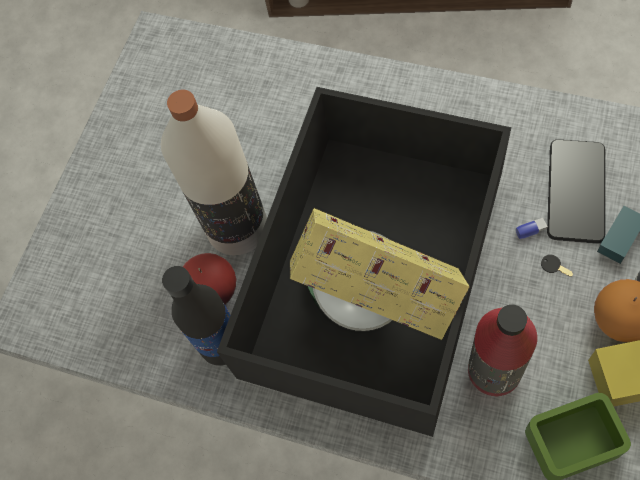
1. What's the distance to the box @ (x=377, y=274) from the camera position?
92.1 cm
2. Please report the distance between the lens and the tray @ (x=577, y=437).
98.5 cm
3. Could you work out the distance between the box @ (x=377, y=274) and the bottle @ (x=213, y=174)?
21.8 cm
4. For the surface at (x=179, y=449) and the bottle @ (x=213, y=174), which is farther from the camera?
The surface at (x=179, y=449)
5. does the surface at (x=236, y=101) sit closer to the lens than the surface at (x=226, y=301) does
No
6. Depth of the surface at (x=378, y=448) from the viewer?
100.6 cm
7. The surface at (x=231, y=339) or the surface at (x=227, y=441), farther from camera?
The surface at (x=227, y=441)
